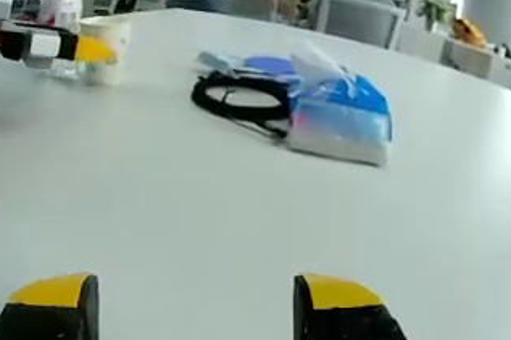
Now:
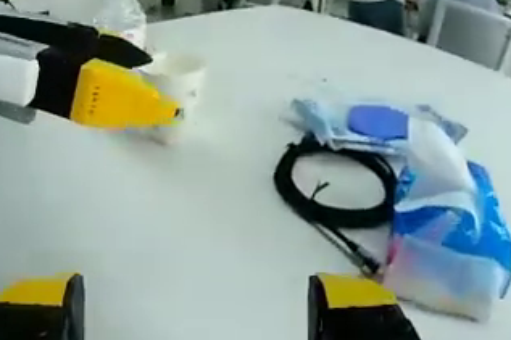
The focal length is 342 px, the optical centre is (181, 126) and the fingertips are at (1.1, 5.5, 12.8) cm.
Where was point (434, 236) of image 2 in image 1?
[320, 96]
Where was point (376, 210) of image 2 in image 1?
[276, 108]
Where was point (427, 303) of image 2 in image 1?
[332, 154]
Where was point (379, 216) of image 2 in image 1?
[280, 113]
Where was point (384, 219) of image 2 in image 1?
[284, 114]
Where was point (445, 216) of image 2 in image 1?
[326, 85]
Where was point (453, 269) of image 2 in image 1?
[343, 121]
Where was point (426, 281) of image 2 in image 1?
[324, 134]
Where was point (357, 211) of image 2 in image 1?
[261, 109]
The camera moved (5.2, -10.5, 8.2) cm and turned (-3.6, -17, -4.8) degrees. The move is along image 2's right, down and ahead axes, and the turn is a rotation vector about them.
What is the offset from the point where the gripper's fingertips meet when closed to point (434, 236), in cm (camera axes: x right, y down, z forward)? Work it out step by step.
Same point in image 1: (320, 96)
Lens distortion: too large to triangulate
Depth by eye ≈ 17.4 cm
Right of the camera ≈ 16.9 cm
Down from the camera ≈ 7.4 cm
Offset = (right, down, depth) - fingertips = (16.9, 7.4, 17.4) - (1.1, 5.5, 12.8) = (15.8, 1.9, 4.6) cm
Would closing now pinch that exact spot? no
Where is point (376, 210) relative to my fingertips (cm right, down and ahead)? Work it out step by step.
Same point in image 1: (276, 108)
Lens distortion: too large to triangulate
Depth by eye ≈ 26.0 cm
Right of the camera ≈ 17.1 cm
Down from the camera ≈ 7.4 cm
Offset = (right, down, depth) - fingertips = (17.1, 7.4, 26.0) - (1.1, 5.5, 12.8) = (16.0, 1.9, 13.2) cm
Would closing now pinch that exact spot? no
